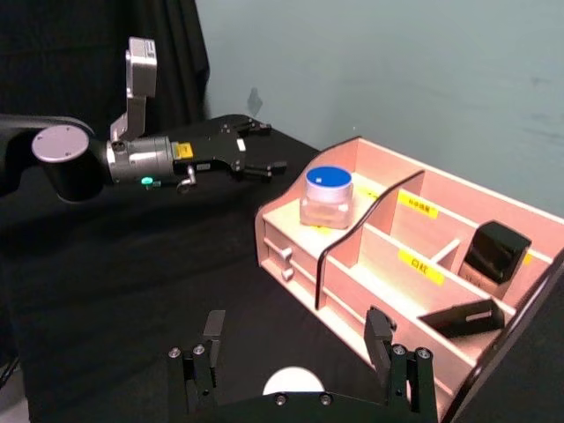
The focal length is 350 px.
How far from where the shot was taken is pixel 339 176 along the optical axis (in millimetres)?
398

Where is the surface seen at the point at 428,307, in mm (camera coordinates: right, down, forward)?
(150, 97, 348)

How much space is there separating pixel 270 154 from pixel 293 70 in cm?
19.0

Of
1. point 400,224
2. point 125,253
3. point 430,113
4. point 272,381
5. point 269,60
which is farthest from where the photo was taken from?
point 269,60

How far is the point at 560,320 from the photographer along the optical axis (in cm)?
39.6

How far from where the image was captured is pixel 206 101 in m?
1.115

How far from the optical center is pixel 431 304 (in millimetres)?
343

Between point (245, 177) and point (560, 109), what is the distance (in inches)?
15.47

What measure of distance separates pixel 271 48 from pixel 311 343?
0.647 metres

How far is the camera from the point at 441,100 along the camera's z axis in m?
0.520

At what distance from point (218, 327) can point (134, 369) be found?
0.267 meters

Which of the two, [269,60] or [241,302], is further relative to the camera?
[269,60]

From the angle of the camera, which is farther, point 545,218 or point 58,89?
point 58,89

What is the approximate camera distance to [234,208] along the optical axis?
1.943 feet

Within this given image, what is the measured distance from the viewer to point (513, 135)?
462 millimetres

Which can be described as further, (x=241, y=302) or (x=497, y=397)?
(x=241, y=302)

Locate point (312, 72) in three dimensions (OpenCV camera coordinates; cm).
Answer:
(6.7, -28.5, 70.9)

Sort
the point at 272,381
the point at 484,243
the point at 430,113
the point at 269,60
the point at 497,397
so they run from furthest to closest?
1. the point at 269,60
2. the point at 430,113
3. the point at 497,397
4. the point at 484,243
5. the point at 272,381

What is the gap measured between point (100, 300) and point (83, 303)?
0.78 inches

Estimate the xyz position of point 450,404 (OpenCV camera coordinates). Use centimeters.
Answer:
(13.7, 15.4, 27.5)

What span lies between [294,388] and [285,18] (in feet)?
2.335

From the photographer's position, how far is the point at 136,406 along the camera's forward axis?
0.327m

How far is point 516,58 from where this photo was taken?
426 mm
